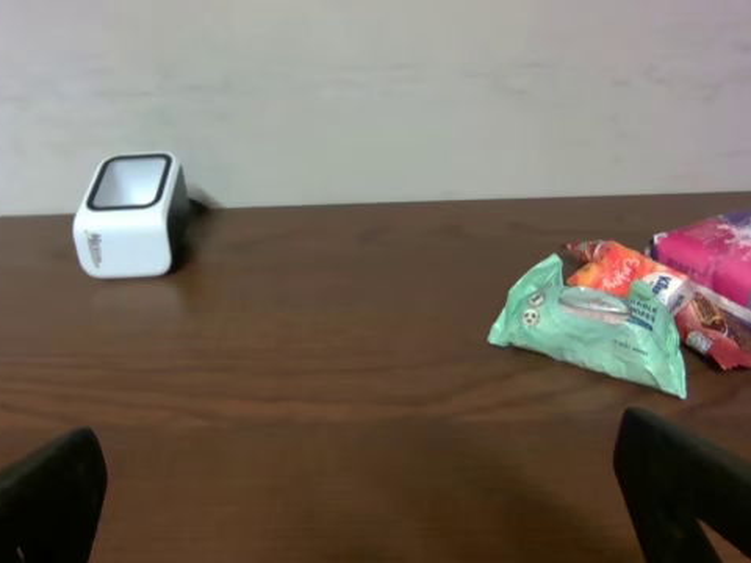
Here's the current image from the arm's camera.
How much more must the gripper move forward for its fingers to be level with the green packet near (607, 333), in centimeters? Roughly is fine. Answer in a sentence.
Moving straight along its axis, the tool tip reaches the level of the green packet near (607, 333) after 22 cm.
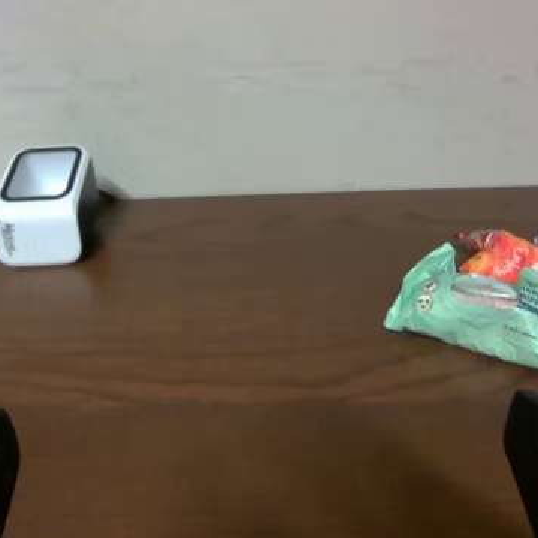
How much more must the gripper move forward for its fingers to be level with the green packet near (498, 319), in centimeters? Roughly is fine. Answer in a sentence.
Moving straight along its axis, the tool tip reaches the level of the green packet near (498, 319) after 22 cm.
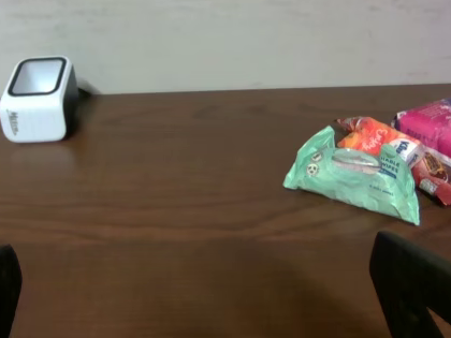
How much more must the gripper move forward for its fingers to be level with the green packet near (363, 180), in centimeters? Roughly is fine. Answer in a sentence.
Moving straight along its axis, the tool tip reaches the level of the green packet near (363, 180) after 22 cm.
